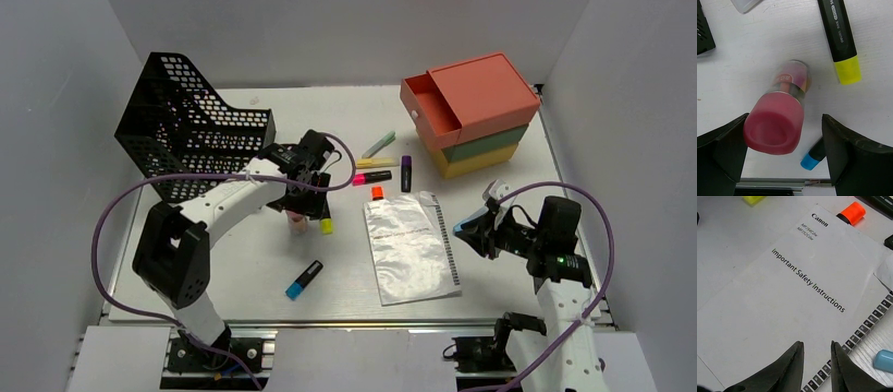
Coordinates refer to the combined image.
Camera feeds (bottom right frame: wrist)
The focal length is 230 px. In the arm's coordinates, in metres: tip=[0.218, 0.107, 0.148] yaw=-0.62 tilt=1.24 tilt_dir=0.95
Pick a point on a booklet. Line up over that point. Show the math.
Booklet: pixel (779, 300)
Spot straight below the gripper: (820, 373)
Error right in the image ≈ -0.054 m
Error up in the image ≈ 0.090 m
Image right, in the arm's axes = (cos(yaw), sin(yaw)) = (cos(-0.62), sin(-0.62)) = (0.814, -0.581)
Image up, in the arm's axes = (-sin(yaw), cos(yaw)) = (0.581, 0.814)
Move = error right * image right + error up * image up = -0.054 * (0.814, -0.581) + 0.090 * (0.581, 0.814) = (0.008, 0.105) m
Goal = tip + move = (0.218, 0.107) + (0.008, 0.105) = (0.226, 0.212) m
Length of the move = sqrt(0.008^2 + 0.105^2) = 0.105 m
Lined up to begin with (within 0.02 m)? 0.105 >= 0.02, so no
